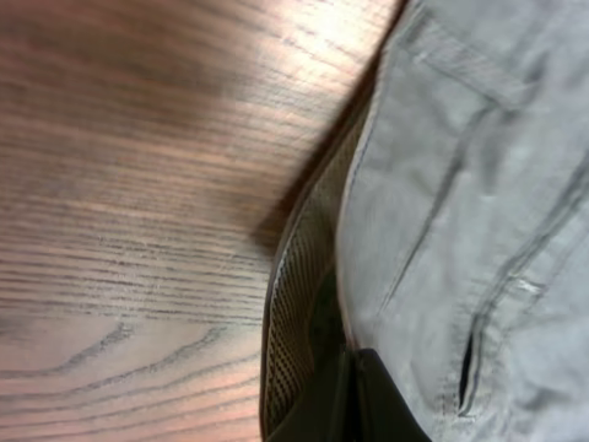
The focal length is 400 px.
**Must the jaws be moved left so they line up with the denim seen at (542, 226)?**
No.

